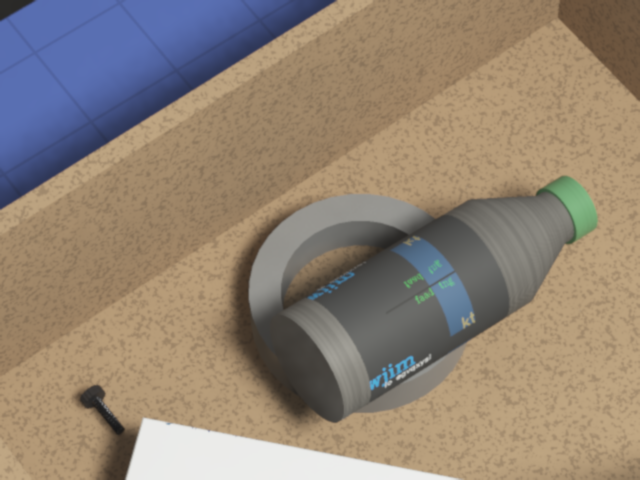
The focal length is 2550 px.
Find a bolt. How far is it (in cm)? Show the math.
Position in the image: (96, 401)
Opposite edges: (86, 390), (124, 428)
Apparent size = sqrt((124 - 86)^2 + (428 - 390)^2) = 54 px
True size: about 2.6 cm
Depth = focal length * true size / apparent size = 2550 * 2.6 / 54 = 122.8 cm
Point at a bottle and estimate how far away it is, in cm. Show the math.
Position in the image: (425, 296)
Opposite edges: (289, 379), (588, 195)
Apparent size = sqrt((588 - 289)^2 + (379 - 195)^2) = 351 px
True size: about 16.4 cm
Depth = focal length * true size / apparent size = 2550 * 16.4 / 351 = 119.1 cm
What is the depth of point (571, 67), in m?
1.30
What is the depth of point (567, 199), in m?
1.19
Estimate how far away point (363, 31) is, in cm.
119.0
